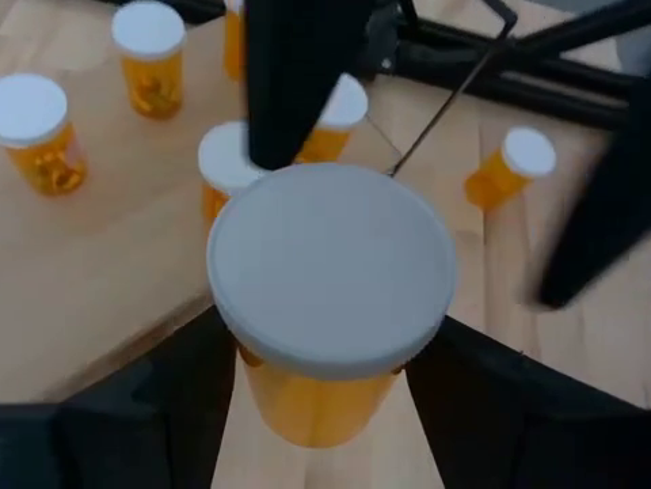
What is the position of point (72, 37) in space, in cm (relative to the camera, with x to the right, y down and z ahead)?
(-23.2, -19.0, 38.2)

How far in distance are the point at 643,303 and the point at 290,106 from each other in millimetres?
455

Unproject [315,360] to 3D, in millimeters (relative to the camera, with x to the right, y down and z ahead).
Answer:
(-2, 18, 70)

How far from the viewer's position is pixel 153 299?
0.26 meters

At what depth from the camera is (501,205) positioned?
0.43 meters

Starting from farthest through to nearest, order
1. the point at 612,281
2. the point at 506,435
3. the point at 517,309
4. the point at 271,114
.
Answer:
1. the point at 612,281
2. the point at 517,309
3. the point at 271,114
4. the point at 506,435

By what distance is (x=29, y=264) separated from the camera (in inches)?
9.92

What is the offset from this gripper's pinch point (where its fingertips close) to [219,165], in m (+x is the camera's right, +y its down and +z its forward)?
(-0.059, -0.064, 0.131)

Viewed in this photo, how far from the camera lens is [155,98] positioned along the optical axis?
0.989 feet

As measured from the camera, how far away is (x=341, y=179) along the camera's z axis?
0.09 m

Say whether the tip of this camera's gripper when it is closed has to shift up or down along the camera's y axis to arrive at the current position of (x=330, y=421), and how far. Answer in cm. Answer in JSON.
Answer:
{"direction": "down", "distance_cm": 1.8}

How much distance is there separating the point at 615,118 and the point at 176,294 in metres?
0.51

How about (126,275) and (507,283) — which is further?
(507,283)

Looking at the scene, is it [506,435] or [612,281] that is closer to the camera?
[506,435]

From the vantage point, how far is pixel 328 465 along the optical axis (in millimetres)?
297

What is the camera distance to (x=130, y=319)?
0.26m

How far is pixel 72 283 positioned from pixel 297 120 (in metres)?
0.22

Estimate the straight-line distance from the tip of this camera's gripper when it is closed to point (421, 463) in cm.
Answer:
25.3

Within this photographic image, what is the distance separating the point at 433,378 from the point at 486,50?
446mm

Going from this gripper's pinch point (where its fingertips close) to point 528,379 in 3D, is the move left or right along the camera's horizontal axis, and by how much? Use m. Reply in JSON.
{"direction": "right", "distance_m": 0.031}

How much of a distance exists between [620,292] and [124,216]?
43.4 centimetres

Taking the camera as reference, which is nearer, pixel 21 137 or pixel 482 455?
pixel 482 455

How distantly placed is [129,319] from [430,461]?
229 millimetres

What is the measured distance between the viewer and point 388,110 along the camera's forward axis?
0.44m

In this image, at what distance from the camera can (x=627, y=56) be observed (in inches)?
22.53

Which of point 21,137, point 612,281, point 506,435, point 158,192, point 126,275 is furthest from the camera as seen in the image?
point 612,281

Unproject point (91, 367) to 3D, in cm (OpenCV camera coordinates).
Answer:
(-13.6, 7.1, 24.1)
